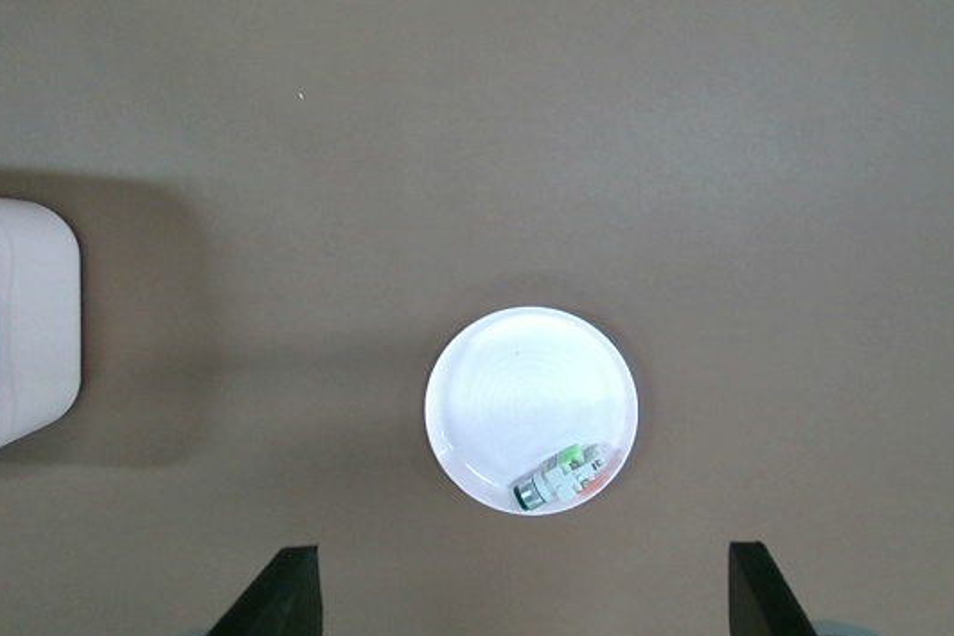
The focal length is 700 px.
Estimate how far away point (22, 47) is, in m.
0.58
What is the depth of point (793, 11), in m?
0.58
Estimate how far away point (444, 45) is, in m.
0.58
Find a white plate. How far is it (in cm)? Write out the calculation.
Location: (527, 383)
Edges: (426, 411), (636, 411)
Apparent span = 636 − 426 = 210 px
True span ≈ 18.3 cm
Distance from the camera = focal length × true span / apparent span = 700 × 18.3 / 210 = 61.0 cm
